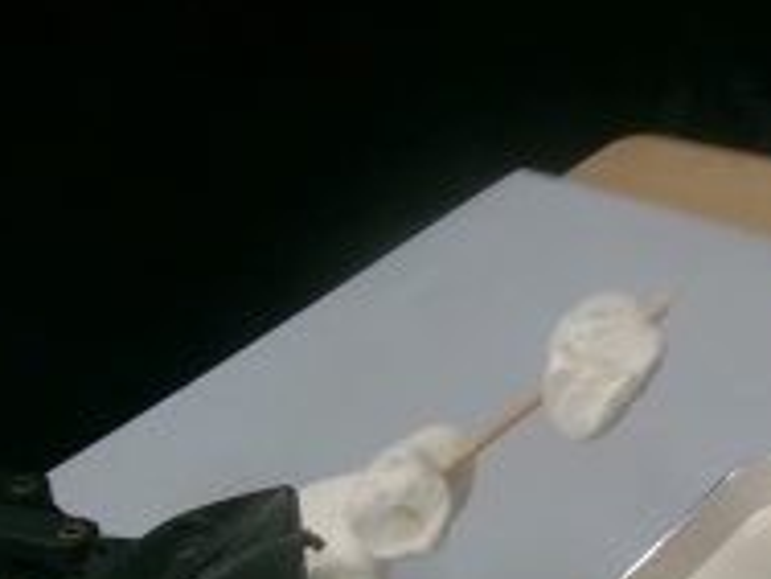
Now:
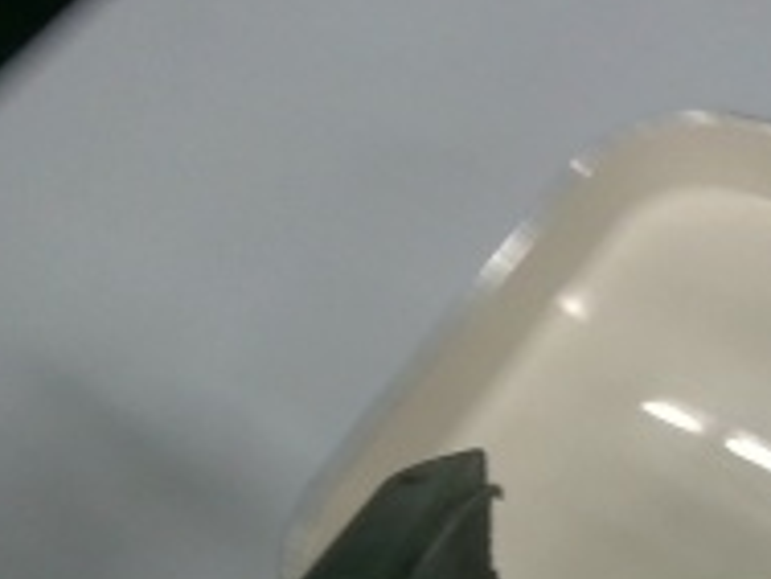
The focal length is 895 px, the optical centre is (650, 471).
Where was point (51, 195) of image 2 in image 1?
[317, 423]
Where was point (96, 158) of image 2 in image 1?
[354, 401]
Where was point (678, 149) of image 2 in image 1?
out of view
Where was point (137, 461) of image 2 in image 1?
out of view
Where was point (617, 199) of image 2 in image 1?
[751, 501]
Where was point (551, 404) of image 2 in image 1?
out of view
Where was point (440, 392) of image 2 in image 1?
out of view
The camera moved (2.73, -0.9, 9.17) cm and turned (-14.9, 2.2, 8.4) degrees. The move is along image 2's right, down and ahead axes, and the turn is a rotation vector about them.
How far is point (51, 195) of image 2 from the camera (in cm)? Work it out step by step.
Match in image 1: (317, 423)
Lens distortion: small
With the camera's turn undone = (317, 423) rotated by (14.9, -2.2, -8.4) degrees = (241, 235)
Shift in x = 241 - 51 = 190 px
Pixels from centre = 241 - 650 = -409 px
Depth = (focal length · move right - pixels from centre · move ahead) / shift = (895 · 2.73 - (-409) · 9.17) / 190 = (2443.35 - (-3750.53)) / 190 = 6193.88 / 190 = 32.6 cm
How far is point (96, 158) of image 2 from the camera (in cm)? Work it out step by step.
Match in image 1: (354, 401)
Lens distortion: small
With the camera's turn undone = (354, 401) rotated by (14.9, -2.2, -8.4) degrees = (274, 205)
Shift in x = 274 - 96 = 178 px
Pixels from centre = 274 - 650 = -376 px
Depth = (focal length · move right - pixels from centre · move ahead) / shift = (895 · 2.73 - (-376) · 9.17) / 178 = (2443.35 - (-3447.92)) / 178 = 5891.27 / 178 = 33.1 cm
